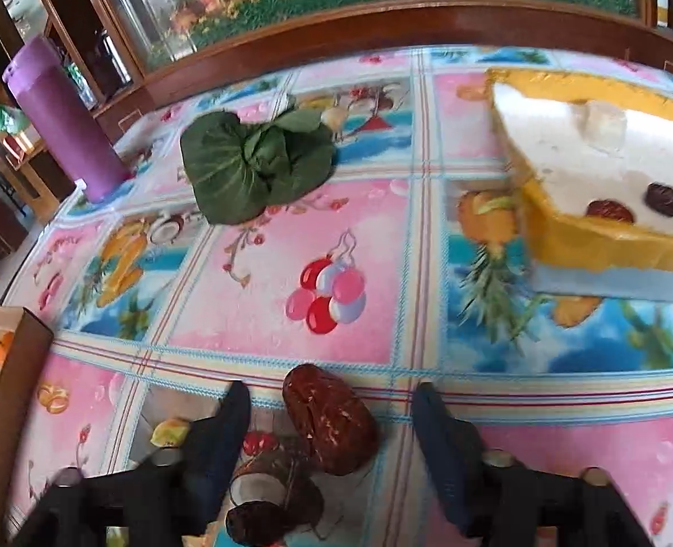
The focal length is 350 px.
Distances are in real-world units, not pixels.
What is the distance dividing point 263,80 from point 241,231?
25.6cm

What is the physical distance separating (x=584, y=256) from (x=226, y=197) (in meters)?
0.207

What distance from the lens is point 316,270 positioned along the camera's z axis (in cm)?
18.5

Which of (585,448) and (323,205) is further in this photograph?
(323,205)

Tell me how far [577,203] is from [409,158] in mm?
115

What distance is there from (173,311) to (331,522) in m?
0.148

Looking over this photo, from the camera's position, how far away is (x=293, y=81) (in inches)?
13.65

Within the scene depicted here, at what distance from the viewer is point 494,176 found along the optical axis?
0.655ft

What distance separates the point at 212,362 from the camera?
16.4 cm

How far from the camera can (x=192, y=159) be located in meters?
0.215

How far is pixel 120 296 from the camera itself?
0.716 ft

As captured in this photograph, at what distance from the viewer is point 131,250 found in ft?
0.825

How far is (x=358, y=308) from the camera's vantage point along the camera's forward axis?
6.43 inches

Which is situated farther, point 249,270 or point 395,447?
point 249,270

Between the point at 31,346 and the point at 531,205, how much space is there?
330mm

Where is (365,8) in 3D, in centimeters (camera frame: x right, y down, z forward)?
(8.6, -76.8, 80.5)

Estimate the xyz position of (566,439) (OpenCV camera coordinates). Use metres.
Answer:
(0.088, 0.061, 0.102)

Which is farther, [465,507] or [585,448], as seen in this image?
[585,448]

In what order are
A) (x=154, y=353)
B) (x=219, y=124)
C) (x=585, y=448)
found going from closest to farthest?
(x=585, y=448) → (x=154, y=353) → (x=219, y=124)

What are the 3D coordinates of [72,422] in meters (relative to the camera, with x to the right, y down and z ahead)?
(-0.166, 0.090, 0.161)

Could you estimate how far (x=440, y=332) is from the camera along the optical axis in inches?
5.72

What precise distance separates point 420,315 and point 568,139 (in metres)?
0.186

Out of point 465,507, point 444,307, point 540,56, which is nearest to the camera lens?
point 465,507
